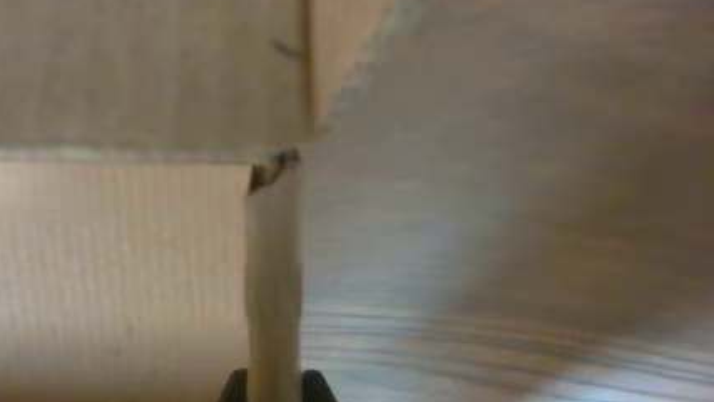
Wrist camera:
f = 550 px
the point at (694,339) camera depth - 29 centimeters
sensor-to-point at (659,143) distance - 26 centimeters
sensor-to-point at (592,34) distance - 24 centimeters
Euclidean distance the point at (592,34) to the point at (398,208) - 11 centimeters
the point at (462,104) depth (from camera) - 23 centimeters
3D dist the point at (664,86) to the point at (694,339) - 13 centimeters
